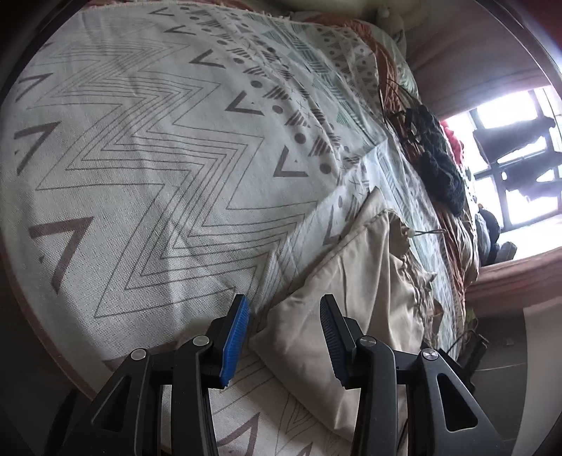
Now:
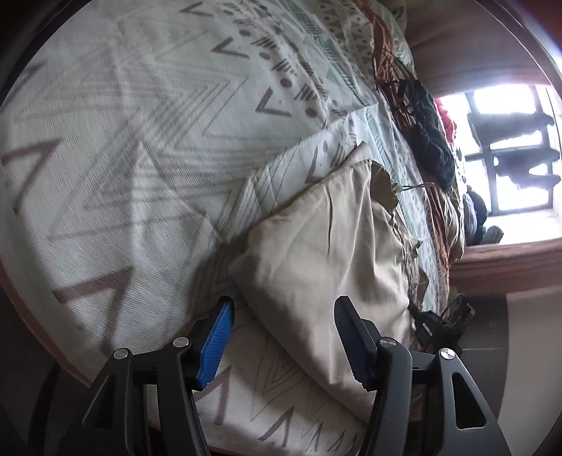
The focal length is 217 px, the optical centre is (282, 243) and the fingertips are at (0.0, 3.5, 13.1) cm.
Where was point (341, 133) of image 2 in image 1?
[355, 182]
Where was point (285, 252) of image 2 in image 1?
[299, 331]
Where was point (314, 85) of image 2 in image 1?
[326, 135]
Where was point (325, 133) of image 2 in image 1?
[339, 189]
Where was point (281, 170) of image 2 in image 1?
[301, 238]
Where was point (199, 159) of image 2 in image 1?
[226, 235]
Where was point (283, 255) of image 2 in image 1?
[296, 334]
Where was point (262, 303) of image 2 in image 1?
[281, 368]
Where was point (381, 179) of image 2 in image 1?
[393, 224]
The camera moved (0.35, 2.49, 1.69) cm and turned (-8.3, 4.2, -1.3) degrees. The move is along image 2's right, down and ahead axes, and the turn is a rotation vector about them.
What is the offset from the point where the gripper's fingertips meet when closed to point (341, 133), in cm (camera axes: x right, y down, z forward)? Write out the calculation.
Match in image 1: (355, 182)
Lens distortion: too large to triangulate
Depth ≈ 25.0 cm
Right of the camera ≈ 7.9 cm
Down from the camera ≈ -14.6 cm
Offset = (right, down, depth) - fingertips = (7.9, -14.6, 25.0) - (0.0, 3.5, 13.1) = (7.9, -18.1, 11.9) cm
Is that point where the fingertips would close? no
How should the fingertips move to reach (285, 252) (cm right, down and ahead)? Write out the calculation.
Match in image 1: (299, 331)
Lens distortion: too large to triangulate
Depth ≈ 12.9 cm
Right of the camera = (x - centre x) · depth / focal length = (285 - 282) · 12.9 / 217 = 0.2 cm
Down from the camera = (y - centre y) · depth / focal length = (252 - 243) · 12.9 / 217 = 0.5 cm
Offset = (right, down, depth) - fingertips = (0.2, 0.5, 12.9) - (0.0, 3.5, 13.1) = (0.2, -3.0, -0.2) cm
Is that point where the fingertips would close? no
